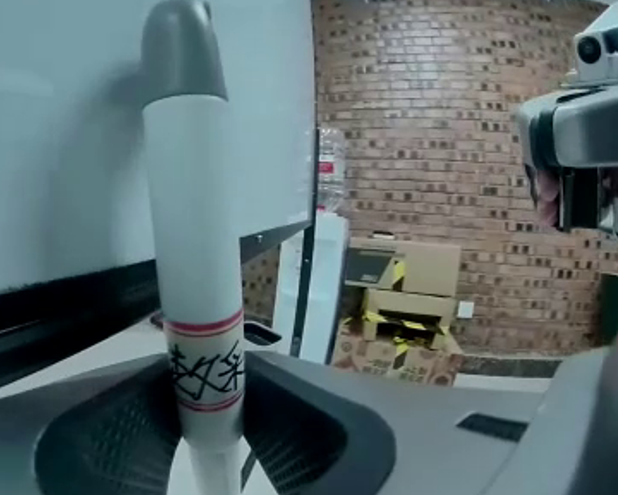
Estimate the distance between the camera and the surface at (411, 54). 1.43 metres.
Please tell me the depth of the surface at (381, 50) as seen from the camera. 1.46 metres.
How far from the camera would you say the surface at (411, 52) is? 1.43 metres.
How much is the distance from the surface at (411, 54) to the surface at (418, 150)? 0.61 metres.
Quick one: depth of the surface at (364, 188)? 1.59 metres.
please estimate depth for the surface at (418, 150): 1.51 metres.
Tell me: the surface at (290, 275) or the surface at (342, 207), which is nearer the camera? The surface at (290, 275).
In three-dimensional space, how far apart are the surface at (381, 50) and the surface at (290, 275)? 1.49 metres.
